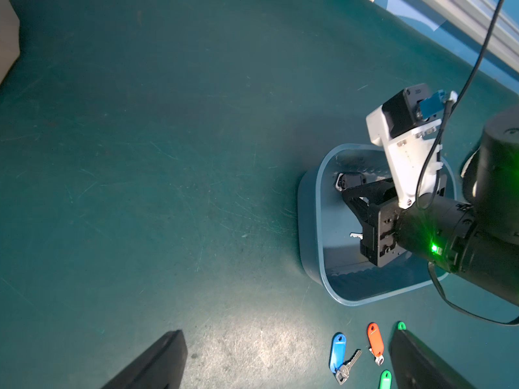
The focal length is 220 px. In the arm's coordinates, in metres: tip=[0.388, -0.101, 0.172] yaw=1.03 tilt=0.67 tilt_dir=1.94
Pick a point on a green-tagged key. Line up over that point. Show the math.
Green-tagged key: at (386, 377)
Spot straight below the gripper: (225, 260)
Offset right in the image ≈ 0.247 m
Offset up in the image ≈ -0.191 m
Image right, in the arm's axes = (cos(yaw), sin(yaw)) = (cos(1.03), sin(1.03)) = (0.515, 0.857)
Image up, in the arm's axes = (-sin(yaw), cos(yaw)) = (-0.857, 0.515)
Move = offset right · image right + offset up · image up = 0.247 · (0.515, 0.857) + (-0.191) · (-0.857, 0.515) = (0.291, 0.113) m
Goal = tip + move = (0.388, -0.101) + (0.291, 0.113) = (0.679, 0.012) m
Length of the move = √(0.291² + 0.113²) = 0.312 m
Lined up already (within 0.02 m)? 0.312 ≥ 0.02, so no
